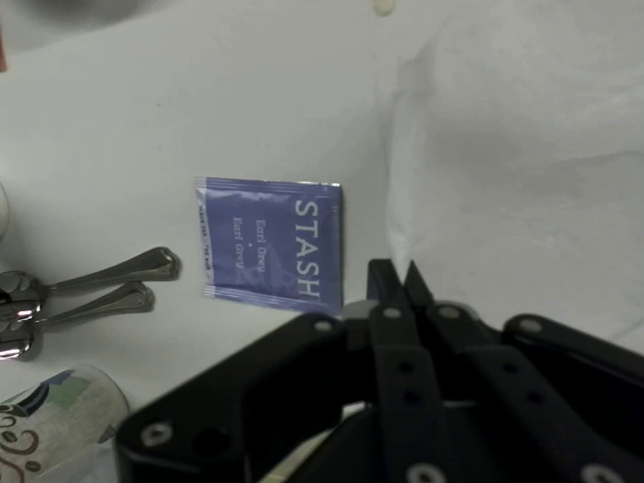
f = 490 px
Can you tell me whether the spot at pixel <412, 75> or the spot at pixel <26, 277> is closer to the camera?
The spot at pixel <412, 75>.
At which pixel can you see a purple tea packet, and how far away, in centimeters?
<273, 244>, 24 cm
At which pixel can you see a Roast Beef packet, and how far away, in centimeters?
Not visible.
